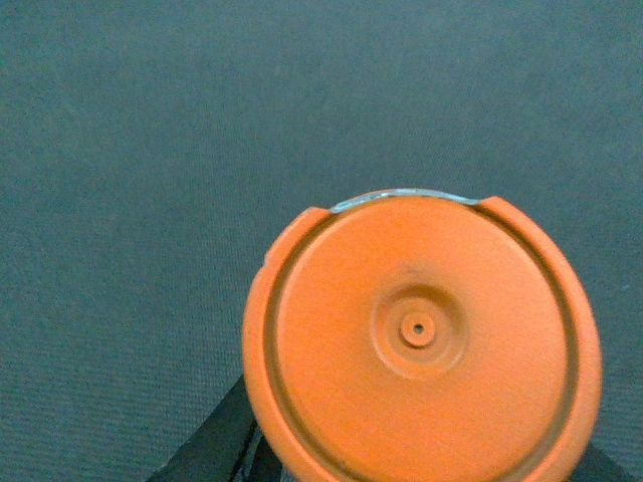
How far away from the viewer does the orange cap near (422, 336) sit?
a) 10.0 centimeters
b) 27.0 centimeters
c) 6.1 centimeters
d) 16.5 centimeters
c
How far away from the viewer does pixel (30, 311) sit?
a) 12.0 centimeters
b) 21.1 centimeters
b
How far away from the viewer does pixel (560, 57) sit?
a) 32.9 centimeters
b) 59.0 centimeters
a
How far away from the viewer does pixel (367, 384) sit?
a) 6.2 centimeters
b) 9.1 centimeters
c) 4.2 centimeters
a
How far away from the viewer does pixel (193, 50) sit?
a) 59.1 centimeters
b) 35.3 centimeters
b
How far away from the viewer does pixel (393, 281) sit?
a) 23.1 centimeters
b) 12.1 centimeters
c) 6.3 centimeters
c
